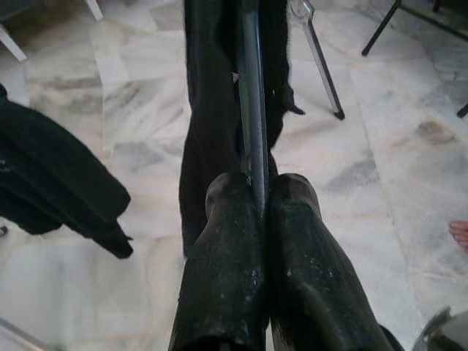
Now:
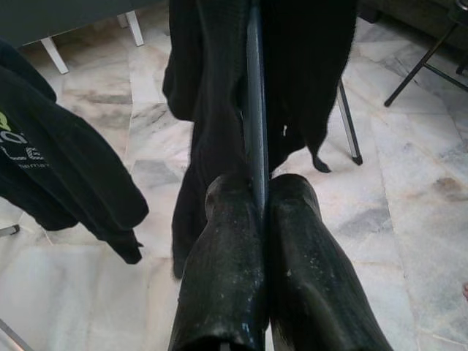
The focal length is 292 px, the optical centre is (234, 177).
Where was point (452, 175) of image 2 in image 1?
[433, 118]
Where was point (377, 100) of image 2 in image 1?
[354, 50]
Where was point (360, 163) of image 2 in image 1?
[342, 118]
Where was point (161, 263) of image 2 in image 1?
[156, 245]
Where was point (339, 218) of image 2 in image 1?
[327, 175]
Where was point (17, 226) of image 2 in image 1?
[4, 227]
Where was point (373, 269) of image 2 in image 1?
[363, 221]
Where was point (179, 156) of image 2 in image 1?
[159, 134]
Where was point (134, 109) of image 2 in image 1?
[104, 91]
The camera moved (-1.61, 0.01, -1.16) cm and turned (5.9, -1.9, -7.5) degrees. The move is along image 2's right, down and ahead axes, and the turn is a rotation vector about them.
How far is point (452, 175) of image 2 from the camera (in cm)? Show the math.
In image 1: (433, 118)
Lens distortion: small
Corrected for the turn = (433, 118) rotated by (-5.9, 1.9, 7.5) degrees = (449, 175)
Shift in x = 449 - 452 = -3 px, too small to triangulate
Depth by eye: about 97.2 cm
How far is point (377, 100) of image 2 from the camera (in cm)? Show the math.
In image 1: (354, 50)
Lens distortion: small
Corrected for the turn = (354, 50) rotated by (-5.9, 1.9, 7.5) degrees = (374, 99)
Shift in x = 374 - 377 = -3 px, too small to triangulate
Depth by eye: about 119.3 cm
